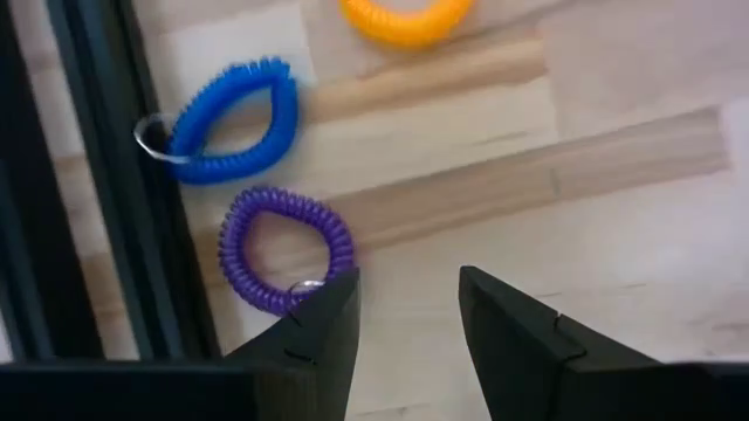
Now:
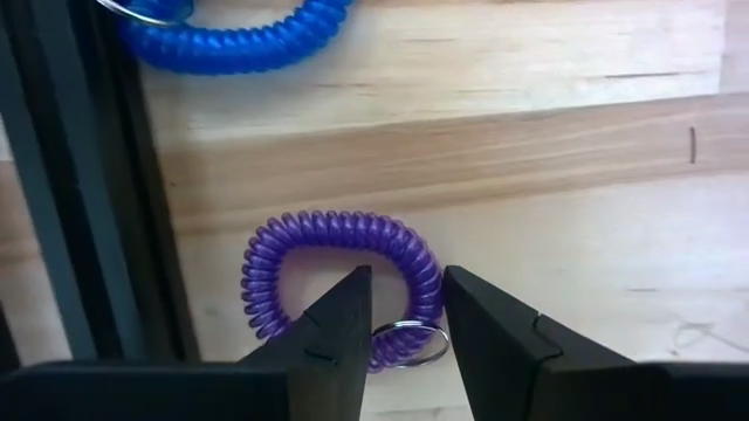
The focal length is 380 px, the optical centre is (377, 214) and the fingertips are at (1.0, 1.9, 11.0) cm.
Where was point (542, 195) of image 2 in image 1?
[447, 231]
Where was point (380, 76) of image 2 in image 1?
[324, 167]
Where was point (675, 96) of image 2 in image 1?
[531, 148]
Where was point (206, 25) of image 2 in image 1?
[213, 153]
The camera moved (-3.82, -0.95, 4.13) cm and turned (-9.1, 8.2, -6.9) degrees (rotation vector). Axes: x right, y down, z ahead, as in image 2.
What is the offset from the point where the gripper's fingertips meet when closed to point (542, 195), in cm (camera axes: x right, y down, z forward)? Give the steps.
Match in image 1: (447, 231)
Lens distortion: small
Corrected for the turn = (447, 231) rotated by (9.1, -8.2, 6.9) degrees = (393, 176)
Disparity in x = 393 − 542 = -149 px
Pixels from centre = 393 − 377 = 16 px
Depth = (focal length × move right − pixels from centre × move ahead) / disparity = (380 × (-3.82) − 16 × 4.13) / (-149) = (-1451.6 − 66.08) / (-149) = -1517.68 / (-149) = 10.2 cm
Right of the camera = (x − centre x) × depth / focal length = (542 − 377) × 10.2 / 380 = 4.4 cm
Down from the camera = (y − centre y) × depth / focal length = (195 − 214) × 10.2 / 380 = -0.5 cm
From the fingertips = (right, down, depth) − fingertips = (4.4, -0.5, 10.2) − (1.0, 1.9, 11.0) = (3.4, -2.4, -0.8) cm
Between the fingers? no
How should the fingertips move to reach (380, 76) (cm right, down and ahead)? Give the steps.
Match in image 1: (324, 167)
Lens distortion: small
Corrected for the turn = (324, 167) rotated by (9.1, -8.2, 6.9) degrees = (274, 92)
Disparity in x = 274 − 380 = -106 px
Pixels from centre = 274 − 377 = -103 px
Depth = (focal length × move right − pixels from centre × move ahead) / disparity = (380 × (-3.82) − (-103) × 4.13) / (-106) = (-1451.6 − (-425.39)) / (-106) = -1026.21 / (-106) = 9.7 cm
Right of the camera = (x − centre x) × depth / focal length = (380 − 377) × 9.7 / 380 = 0.1 cm
Down from the camera = (y − centre y) × depth / focal length = (76 − 214) × 9.7 / 380 = -3.5 cm
From the fingertips = (right, down, depth) − fingertips = (0.1, -3.5, 9.7) − (1.0, 1.9, 11.0) = (-0.9, -5.4, -1.3) cm
Between the fingers? no
